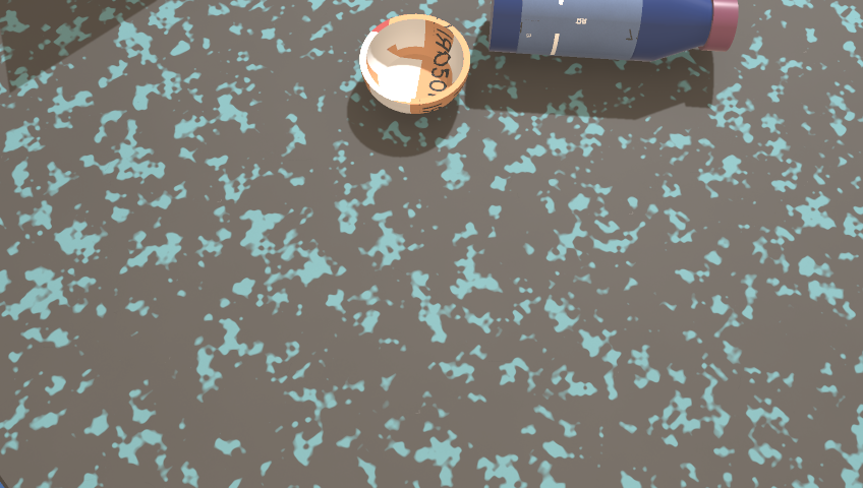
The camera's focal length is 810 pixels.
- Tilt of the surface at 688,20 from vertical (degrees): 46°
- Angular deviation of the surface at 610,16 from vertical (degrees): 49°
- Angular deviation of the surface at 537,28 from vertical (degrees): 26°
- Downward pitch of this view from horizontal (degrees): 66°
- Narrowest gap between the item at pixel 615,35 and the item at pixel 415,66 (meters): 0.012 m
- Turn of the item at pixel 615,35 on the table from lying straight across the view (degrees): 4°
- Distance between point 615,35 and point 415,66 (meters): 0.111 m
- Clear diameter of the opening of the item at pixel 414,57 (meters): 0.053 m
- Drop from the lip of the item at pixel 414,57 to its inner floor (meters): 0.020 m
